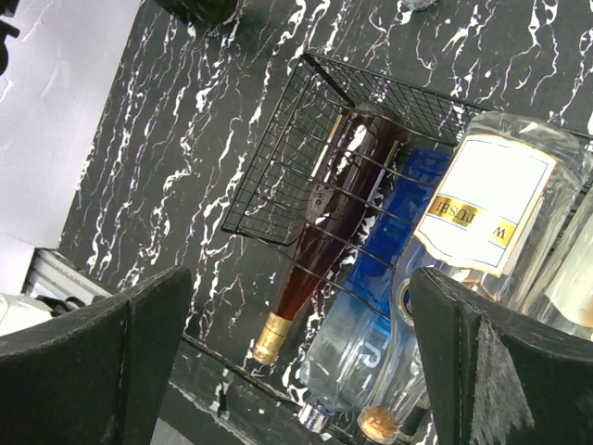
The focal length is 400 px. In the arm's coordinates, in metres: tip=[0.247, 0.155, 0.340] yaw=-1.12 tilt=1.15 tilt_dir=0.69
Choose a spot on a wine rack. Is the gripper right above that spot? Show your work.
Wine rack: pixel (276, 217)
Going straight down, the gripper lands at: (456, 300)
Gap right in the picture ~ -0.231 m
Gap up in the picture ~ 0.120 m
Picture right, in the arm's axes = (cos(yaw), sin(yaw)) = (cos(-1.12), sin(-1.12)) = (0.436, -0.900)
Picture up, in the arm's axes = (-sin(yaw), cos(yaw)) = (0.900, 0.436)
Move = gap right * picture right + gap up * picture up = -0.231 * (0.436, -0.900) + 0.120 * (0.900, 0.436) = (0.007, 0.260) m
Target = tip + move = (0.247, 0.155) + (0.007, 0.260) = (0.254, 0.415) m
Length of the move = sqrt(0.007**2 + 0.260**2) = 0.260 m
Lined up (within 0.02 m)? 0.260 >= 0.02, so no
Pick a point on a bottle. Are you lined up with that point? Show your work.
Bottle: pixel (366, 134)
Going straight down, the gripper lands at: (456, 300)
Gap right in the picture ~ -0.067 m
Gap up in the picture ~ 0.174 m
Picture right, in the arm's axes = (cos(yaw), sin(yaw)) = (cos(-1.12), sin(-1.12)) = (0.436, -0.900)
Picture up, in the arm's axes = (-sin(yaw), cos(yaw)) = (0.900, 0.436)
Move = gap right * picture right + gap up * picture up = -0.067 * (0.436, -0.900) + 0.174 * (0.900, 0.436) = (0.127, 0.136) m
Target = tip + move = (0.247, 0.155) + (0.127, 0.136) = (0.374, 0.291) m
Length of the move = sqrt(0.127**2 + 0.136**2) = 0.186 m
Lined up (within 0.02 m)? 0.186 >= 0.02, so no
